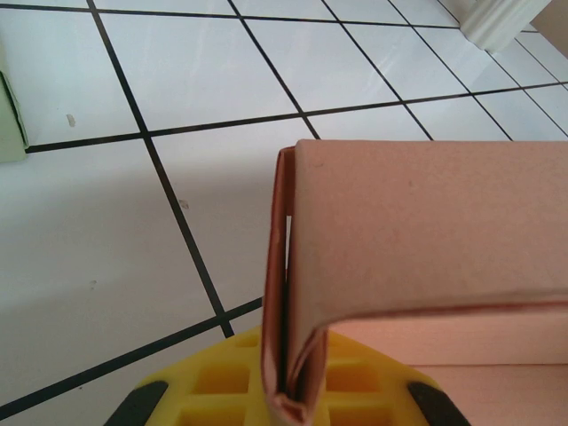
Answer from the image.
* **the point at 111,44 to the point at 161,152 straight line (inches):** 3.2
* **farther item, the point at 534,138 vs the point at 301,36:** point at 534,138
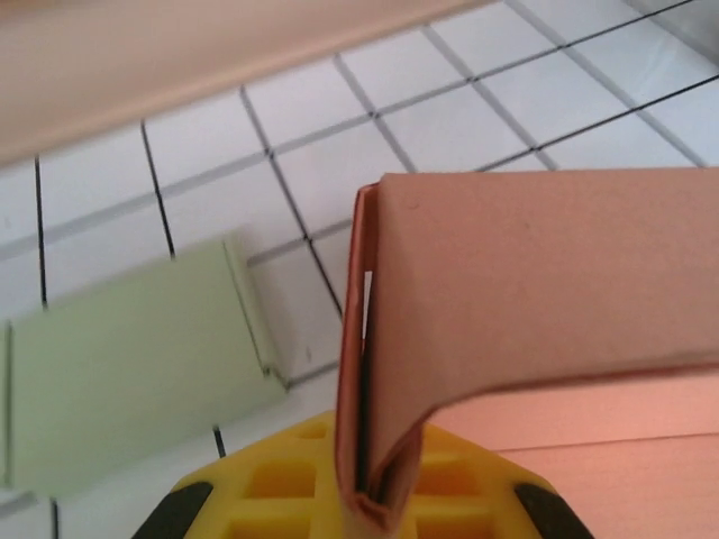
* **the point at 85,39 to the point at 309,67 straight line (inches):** 7.7
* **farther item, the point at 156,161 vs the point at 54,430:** point at 156,161
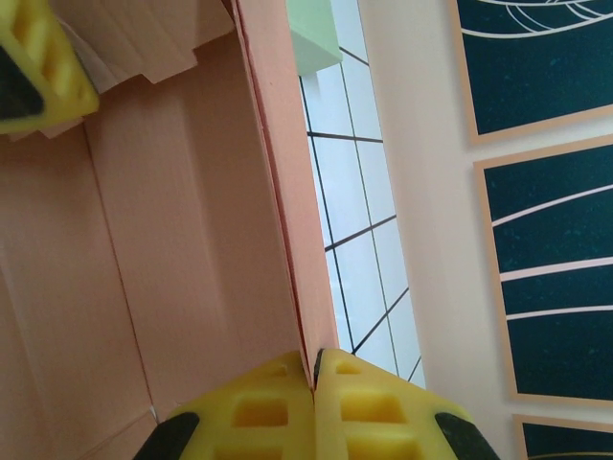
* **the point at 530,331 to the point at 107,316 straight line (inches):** 20.1
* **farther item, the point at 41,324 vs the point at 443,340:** point at 443,340
